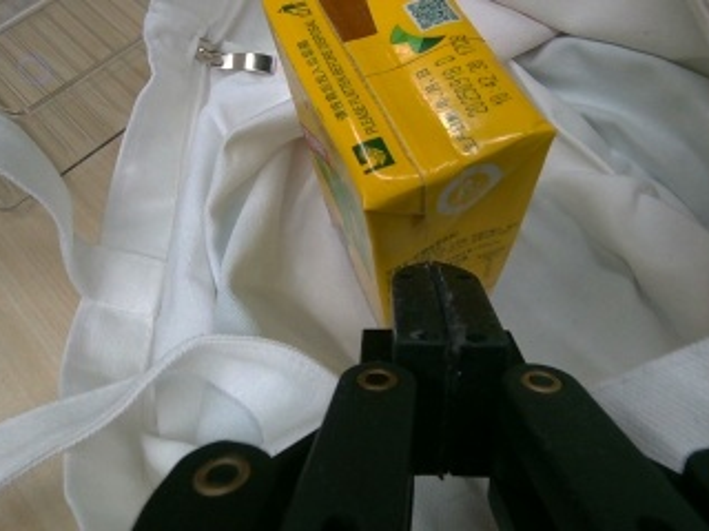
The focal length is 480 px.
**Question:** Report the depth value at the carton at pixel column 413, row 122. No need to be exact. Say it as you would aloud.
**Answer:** Nine centimetres.

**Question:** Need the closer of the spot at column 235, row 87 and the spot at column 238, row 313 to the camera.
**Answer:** The spot at column 238, row 313.

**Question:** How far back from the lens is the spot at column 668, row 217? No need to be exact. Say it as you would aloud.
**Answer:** Seventeen centimetres.

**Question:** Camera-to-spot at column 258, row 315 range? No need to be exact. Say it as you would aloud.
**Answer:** Sixteen centimetres.

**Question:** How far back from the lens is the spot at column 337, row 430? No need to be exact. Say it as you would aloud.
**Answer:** Six centimetres.

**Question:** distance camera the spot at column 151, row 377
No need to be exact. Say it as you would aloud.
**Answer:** Fourteen centimetres.

